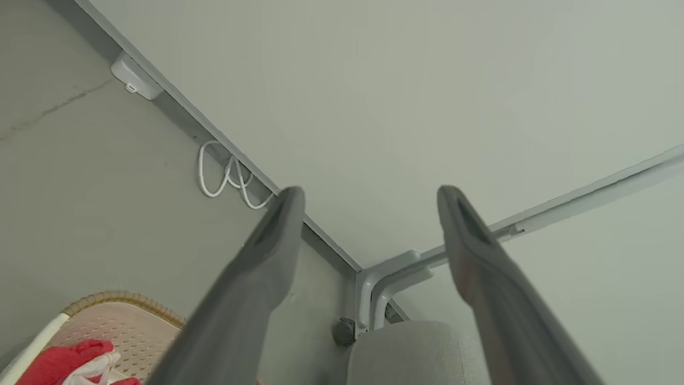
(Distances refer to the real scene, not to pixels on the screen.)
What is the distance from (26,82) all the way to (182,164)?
0.270 meters

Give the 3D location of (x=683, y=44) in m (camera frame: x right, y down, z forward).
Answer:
(0.606, -0.263, 0.535)

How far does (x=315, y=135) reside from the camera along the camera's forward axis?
0.747 metres

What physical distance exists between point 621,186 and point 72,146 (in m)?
1.068

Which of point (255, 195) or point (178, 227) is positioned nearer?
point (178, 227)

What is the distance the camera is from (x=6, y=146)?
1.698 ft

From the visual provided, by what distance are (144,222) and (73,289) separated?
0.151 metres

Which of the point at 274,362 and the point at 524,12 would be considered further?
the point at 274,362

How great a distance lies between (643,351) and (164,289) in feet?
4.690

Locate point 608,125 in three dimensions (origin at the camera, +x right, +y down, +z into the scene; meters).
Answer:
(0.543, -0.135, 0.655)

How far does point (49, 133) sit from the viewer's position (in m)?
0.573

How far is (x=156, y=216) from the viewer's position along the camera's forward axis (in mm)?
663

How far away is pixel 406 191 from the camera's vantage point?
0.816 metres

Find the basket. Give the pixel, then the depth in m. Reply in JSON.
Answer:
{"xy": [114, 299], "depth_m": 0.399}

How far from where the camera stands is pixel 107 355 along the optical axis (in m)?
0.424

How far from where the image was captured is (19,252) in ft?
1.585

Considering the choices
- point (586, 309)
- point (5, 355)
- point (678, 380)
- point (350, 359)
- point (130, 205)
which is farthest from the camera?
point (678, 380)

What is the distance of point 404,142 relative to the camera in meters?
0.735
